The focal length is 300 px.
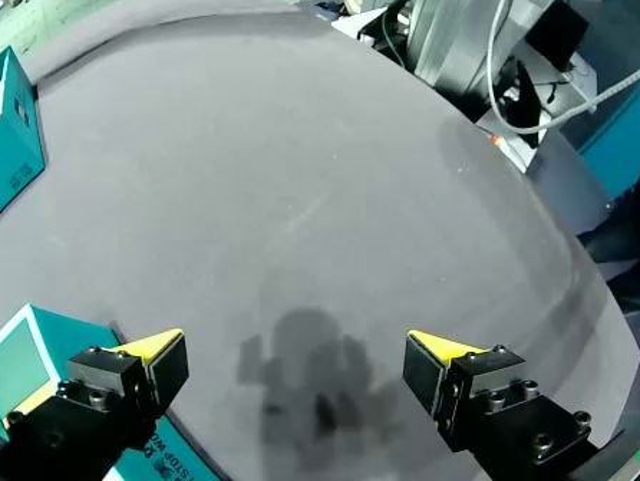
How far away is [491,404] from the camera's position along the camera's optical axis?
0.204 feet

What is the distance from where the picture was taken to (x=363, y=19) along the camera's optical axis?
885 millimetres

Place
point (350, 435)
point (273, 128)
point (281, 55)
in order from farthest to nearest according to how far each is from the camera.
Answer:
point (281, 55), point (273, 128), point (350, 435)

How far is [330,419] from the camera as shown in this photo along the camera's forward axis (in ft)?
0.92

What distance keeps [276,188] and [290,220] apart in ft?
0.15

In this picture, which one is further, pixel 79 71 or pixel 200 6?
pixel 200 6

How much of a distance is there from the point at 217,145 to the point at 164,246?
0.15m

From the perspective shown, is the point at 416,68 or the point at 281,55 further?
the point at 416,68

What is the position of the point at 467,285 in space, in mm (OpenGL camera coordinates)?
(186, -58, -351)

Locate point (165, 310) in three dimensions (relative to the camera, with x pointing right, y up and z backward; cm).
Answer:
(-17.0, -8.0, -30.1)

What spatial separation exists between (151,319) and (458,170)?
0.46 meters

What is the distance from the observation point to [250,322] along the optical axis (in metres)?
0.31

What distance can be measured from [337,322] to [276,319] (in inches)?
2.60

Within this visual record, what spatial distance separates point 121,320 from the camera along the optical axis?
0.29 meters

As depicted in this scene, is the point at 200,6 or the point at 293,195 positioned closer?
the point at 293,195

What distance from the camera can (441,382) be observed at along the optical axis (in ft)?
0.27

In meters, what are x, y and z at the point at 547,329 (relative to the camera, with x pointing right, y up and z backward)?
(0.333, -0.134, -0.339)

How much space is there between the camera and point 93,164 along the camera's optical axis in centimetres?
35.4

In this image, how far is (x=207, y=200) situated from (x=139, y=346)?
0.30 metres

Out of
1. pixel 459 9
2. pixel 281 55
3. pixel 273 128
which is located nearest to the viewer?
pixel 273 128

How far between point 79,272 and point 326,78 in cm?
47.5

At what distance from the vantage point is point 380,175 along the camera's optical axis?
394 mm

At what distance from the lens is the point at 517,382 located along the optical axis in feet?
0.22
